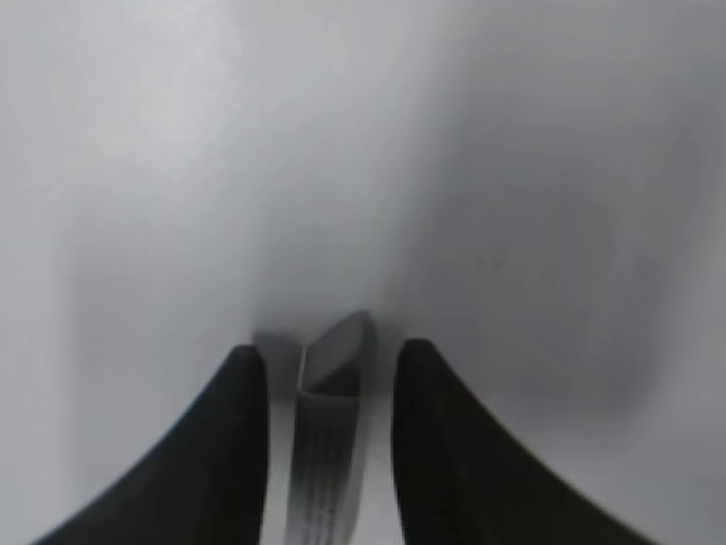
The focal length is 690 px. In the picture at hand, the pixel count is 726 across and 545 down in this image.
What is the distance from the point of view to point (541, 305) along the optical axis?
121 millimetres

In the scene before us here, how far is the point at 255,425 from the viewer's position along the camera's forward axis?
0.328 ft

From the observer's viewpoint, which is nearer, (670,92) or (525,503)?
(525,503)

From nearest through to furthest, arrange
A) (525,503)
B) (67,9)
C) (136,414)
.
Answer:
(525,503) < (67,9) < (136,414)

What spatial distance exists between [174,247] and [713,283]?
0.298 ft

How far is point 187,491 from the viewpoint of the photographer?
2.97 inches

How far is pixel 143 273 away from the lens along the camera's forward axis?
0.385 feet

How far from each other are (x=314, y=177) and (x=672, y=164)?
0.184 feet

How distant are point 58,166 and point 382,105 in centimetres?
5.2

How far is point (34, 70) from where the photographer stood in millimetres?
102

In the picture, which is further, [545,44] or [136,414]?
[136,414]

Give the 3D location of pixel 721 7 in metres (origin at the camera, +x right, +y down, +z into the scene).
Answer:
(0.051, -0.038, 0.100)

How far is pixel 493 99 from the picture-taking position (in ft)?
0.346

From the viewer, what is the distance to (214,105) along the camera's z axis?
4.14 inches

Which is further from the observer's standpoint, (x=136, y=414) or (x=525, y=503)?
(x=136, y=414)

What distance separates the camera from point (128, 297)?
0.119m

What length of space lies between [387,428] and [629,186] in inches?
2.40

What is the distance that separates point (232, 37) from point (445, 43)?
0.102 ft

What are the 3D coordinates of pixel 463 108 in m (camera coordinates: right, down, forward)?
(0.015, -0.025, 0.106)

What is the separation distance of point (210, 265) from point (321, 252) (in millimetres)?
19

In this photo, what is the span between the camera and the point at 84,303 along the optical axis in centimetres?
12.0

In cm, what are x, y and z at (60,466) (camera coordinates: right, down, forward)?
(-5.9, 3.8, 13.5)

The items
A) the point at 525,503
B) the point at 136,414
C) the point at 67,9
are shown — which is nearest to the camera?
the point at 525,503
